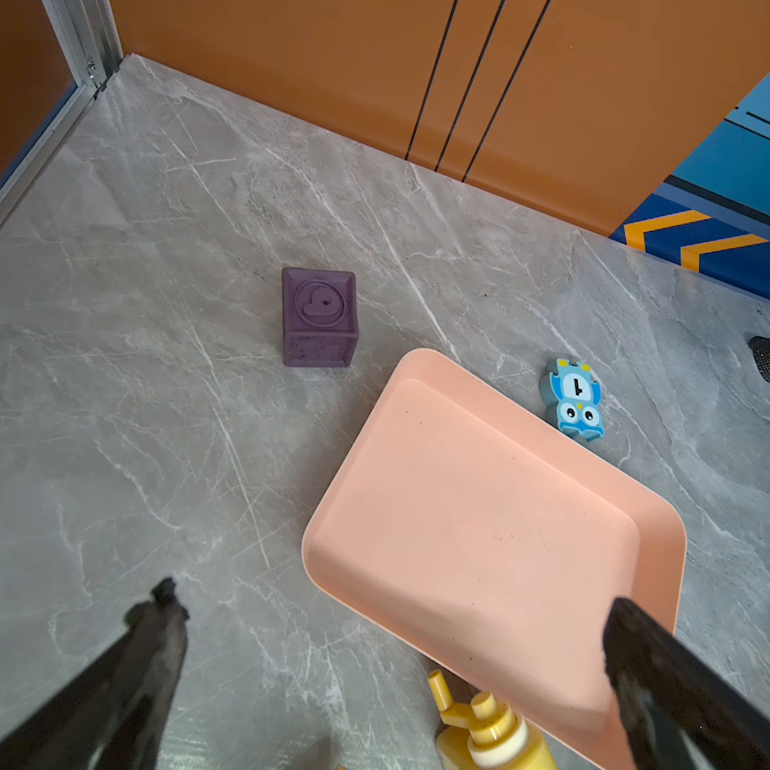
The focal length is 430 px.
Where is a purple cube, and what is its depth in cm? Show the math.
Pixel: (320, 292)
Edge pixels: (320, 270), (320, 366)
Size in pixels = 366 − 270 = 96 px
Physical size ≈ 7.2 cm
Depth = focal length × physical size ÷ size in pixels = 430 × 7.2 ÷ 96 = 32.2 cm
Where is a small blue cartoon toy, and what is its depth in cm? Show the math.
Pixel: (568, 383)
Edge pixels: (545, 401), (601, 397)
Size in pixels = √((601 − 545)² + (401 − 397)²) = 56 px
Physical size ≈ 5.4 cm
Depth = focal length × physical size ÷ size in pixels = 430 × 5.4 ÷ 56 = 41.5 cm
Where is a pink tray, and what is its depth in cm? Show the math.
Pixel: (479, 533)
Edge pixels: (449, 669), (588, 450)
Size in pixels = √((588 − 449)² + (669 − 450)²) = 259 px
Physical size ≈ 19.0 cm
Depth = focal length × physical size ÷ size in pixels = 430 × 19.0 ÷ 259 = 31.5 cm
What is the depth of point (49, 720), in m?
0.06
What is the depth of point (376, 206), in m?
0.44
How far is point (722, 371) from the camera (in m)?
0.48
